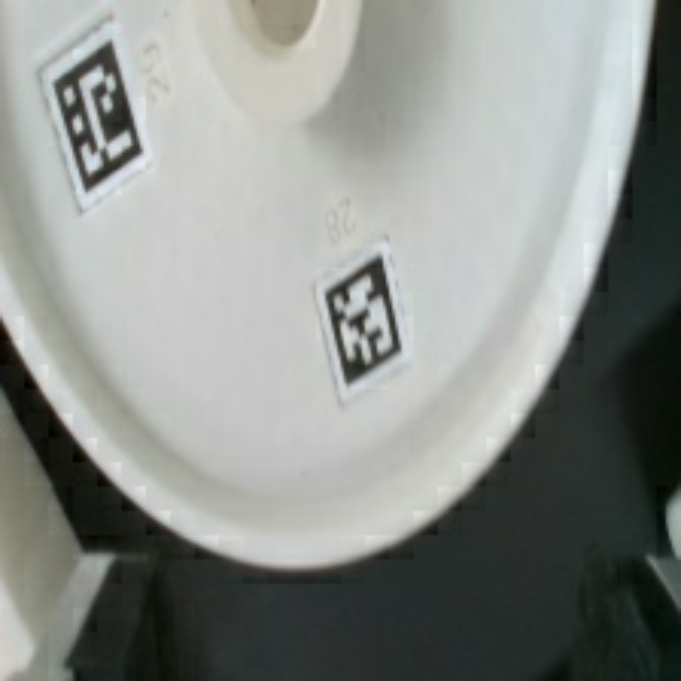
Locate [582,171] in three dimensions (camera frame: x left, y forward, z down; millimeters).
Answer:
(-70, 143, -27)

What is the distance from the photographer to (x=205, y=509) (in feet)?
0.528

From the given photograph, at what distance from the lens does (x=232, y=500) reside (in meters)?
0.161

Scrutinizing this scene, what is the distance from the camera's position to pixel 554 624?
17.8 cm

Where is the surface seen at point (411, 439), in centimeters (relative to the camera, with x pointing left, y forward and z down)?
(-2.2, 15.5, 1.9)

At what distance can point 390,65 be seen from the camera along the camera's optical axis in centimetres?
13.8

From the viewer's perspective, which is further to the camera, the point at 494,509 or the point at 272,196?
the point at 494,509

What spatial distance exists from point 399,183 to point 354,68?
2.3 centimetres

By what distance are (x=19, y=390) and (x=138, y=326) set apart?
0.154 ft

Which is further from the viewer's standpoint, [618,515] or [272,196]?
[618,515]

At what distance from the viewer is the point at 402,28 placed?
136 millimetres

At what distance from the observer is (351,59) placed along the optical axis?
0.453ft

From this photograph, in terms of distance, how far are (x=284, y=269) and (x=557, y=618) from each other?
0.123 metres

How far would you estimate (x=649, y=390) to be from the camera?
0.532ft

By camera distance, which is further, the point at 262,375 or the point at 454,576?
the point at 454,576

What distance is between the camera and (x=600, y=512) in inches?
6.69

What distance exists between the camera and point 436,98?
0.140 meters

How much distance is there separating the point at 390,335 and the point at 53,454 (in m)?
0.117

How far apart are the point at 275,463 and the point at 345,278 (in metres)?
0.042

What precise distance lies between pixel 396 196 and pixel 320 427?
1.90 inches

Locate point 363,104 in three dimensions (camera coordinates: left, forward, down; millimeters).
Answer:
(-5, 140, -38)
